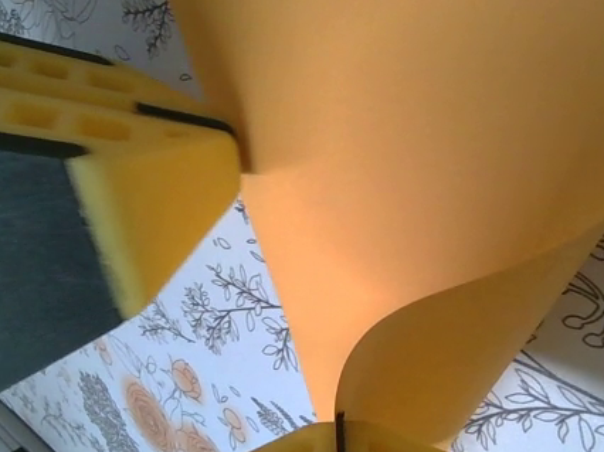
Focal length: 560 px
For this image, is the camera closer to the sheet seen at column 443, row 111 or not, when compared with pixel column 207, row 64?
Yes
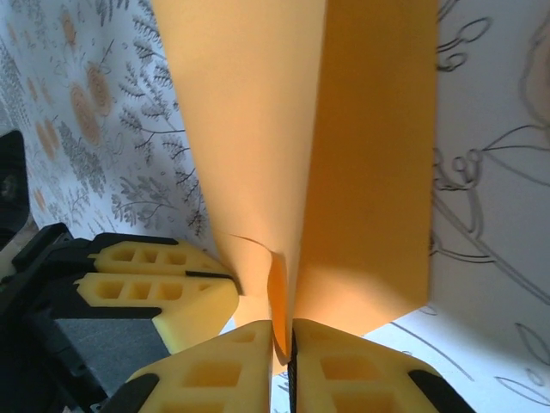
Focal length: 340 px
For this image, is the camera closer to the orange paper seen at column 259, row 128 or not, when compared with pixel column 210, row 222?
Yes
